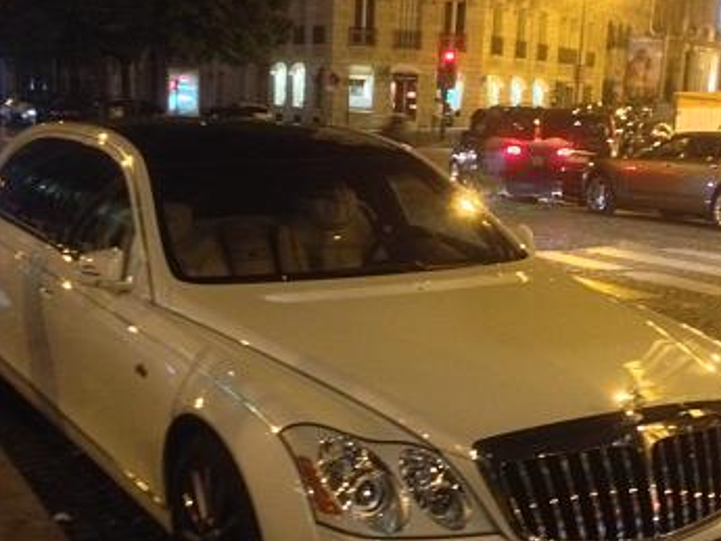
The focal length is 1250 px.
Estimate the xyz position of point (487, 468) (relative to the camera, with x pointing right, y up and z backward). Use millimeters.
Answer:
(345, -537, -3359)

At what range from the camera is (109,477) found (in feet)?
17.3

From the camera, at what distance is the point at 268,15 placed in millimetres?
42266

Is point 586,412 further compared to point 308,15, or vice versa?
point 308,15

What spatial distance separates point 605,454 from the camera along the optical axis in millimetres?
3456

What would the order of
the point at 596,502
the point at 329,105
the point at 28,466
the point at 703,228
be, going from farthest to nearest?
the point at 329,105 > the point at 703,228 > the point at 28,466 > the point at 596,502

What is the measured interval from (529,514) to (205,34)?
128ft

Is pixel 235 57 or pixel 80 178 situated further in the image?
pixel 235 57

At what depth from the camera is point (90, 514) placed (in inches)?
211

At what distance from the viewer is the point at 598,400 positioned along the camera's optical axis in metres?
3.60

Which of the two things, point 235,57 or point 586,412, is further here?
point 235,57

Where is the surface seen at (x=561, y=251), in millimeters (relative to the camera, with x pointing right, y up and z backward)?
(2387, 225, -14839)

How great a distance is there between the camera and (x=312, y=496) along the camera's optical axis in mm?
3399

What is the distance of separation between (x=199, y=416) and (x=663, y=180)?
16.4 metres

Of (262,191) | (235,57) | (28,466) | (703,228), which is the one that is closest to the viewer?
(262,191)

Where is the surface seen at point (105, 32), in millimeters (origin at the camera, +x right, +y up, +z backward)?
(-8298, 7753, -42032)

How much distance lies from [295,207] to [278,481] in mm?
1817

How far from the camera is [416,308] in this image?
4363 millimetres

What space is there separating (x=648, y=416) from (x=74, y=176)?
3176 millimetres

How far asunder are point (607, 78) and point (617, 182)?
181 feet

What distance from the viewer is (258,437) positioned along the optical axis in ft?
11.8

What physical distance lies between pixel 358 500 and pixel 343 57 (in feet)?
195

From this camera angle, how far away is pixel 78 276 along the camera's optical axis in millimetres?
5116
